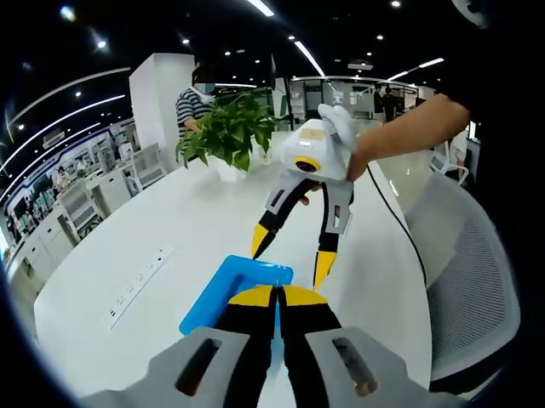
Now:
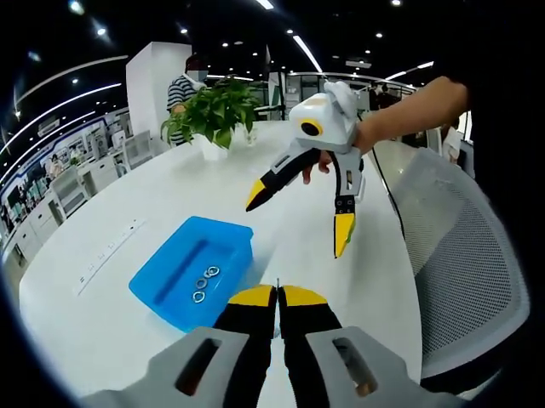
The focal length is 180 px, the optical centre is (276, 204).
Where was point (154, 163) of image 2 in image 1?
[169, 183]
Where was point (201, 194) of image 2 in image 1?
[226, 222]
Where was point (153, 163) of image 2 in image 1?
[168, 183]
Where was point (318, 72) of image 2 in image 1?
[321, 76]
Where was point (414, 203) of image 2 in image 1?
[427, 225]
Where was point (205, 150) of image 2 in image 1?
[222, 171]
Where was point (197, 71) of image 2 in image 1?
[204, 84]
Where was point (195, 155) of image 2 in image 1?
[210, 174]
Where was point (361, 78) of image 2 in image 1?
[364, 80]
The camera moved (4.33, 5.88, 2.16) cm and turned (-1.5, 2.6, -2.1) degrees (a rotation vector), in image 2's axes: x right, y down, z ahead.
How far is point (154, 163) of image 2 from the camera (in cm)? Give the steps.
In image 1: (169, 183)
Lens distortion: too large to triangulate
Estimated depth ≈ 80.5 cm
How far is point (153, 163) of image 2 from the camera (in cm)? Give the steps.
In image 1: (168, 183)
Lens distortion: too large to triangulate
Estimated depth ≈ 80.7 cm
